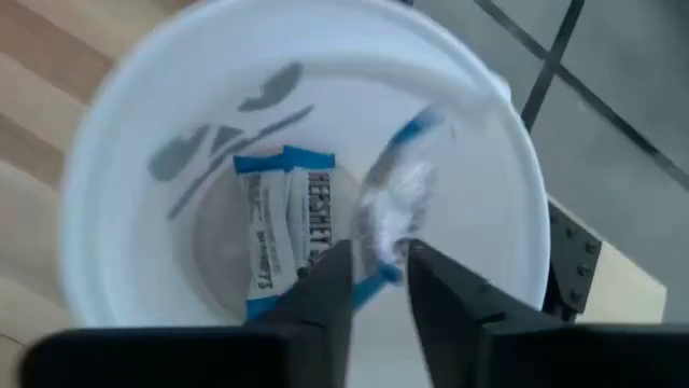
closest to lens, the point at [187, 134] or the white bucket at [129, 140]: white bucket at [129, 140]
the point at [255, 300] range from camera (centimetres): 19
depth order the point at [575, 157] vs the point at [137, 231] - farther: point at [575, 157]
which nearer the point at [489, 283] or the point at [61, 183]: point at [489, 283]
